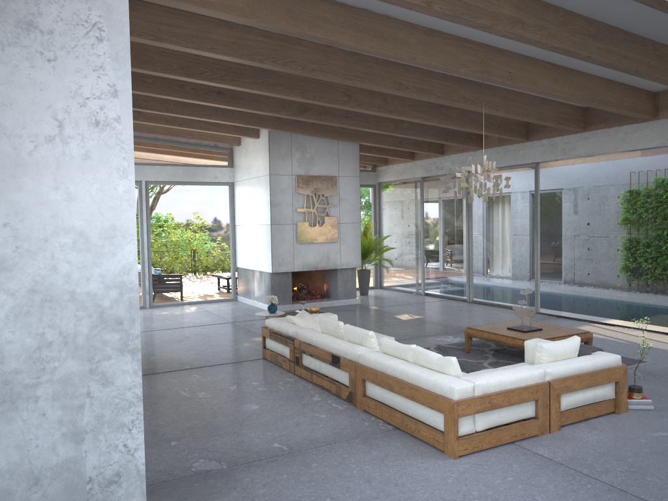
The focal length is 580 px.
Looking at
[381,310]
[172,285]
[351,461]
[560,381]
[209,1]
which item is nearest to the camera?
[351,461]

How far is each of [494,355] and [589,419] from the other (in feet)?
7.72

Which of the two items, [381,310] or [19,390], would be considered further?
[381,310]

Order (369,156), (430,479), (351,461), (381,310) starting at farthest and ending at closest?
(369,156), (381,310), (351,461), (430,479)

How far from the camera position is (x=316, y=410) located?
533 centimetres

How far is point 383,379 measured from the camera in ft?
16.3

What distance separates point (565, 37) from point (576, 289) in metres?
9.29

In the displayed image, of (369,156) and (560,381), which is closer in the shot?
(560,381)

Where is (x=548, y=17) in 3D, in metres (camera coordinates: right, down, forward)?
(2.07, -2.25, 5.58)

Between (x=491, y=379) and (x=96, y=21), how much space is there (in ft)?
11.7

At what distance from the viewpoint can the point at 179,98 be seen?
858 cm

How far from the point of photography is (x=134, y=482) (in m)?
2.24

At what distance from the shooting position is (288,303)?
11625 mm

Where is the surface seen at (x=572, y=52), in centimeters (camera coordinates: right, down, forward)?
(240, -199, 581)

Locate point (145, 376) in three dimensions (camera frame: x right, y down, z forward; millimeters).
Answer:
(-2180, 1449, 6677)

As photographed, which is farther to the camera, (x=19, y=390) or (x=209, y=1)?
(x=209, y=1)

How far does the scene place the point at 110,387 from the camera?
7.18ft

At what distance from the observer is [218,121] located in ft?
33.2

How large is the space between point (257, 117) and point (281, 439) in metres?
7.02

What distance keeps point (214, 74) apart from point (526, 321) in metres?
5.29

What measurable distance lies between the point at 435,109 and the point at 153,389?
20.0ft

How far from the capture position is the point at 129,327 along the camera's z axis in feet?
7.26

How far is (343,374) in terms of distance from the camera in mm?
5629
